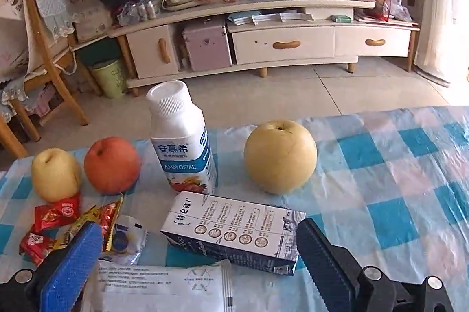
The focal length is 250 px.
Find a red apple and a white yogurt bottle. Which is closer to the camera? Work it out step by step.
Red apple: at (112, 164), depth ≈ 29.1 cm
White yogurt bottle: at (182, 137), depth ≈ 22.5 cm
Depths: 22.5 < 29.1
Closer: white yogurt bottle
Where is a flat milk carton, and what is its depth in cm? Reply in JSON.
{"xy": [233, 235], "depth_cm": 21.3}
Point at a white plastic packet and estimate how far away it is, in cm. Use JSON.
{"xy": [159, 308], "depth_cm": 18.0}
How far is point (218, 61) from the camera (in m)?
1.23
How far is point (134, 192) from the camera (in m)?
0.32
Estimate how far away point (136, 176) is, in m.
0.32
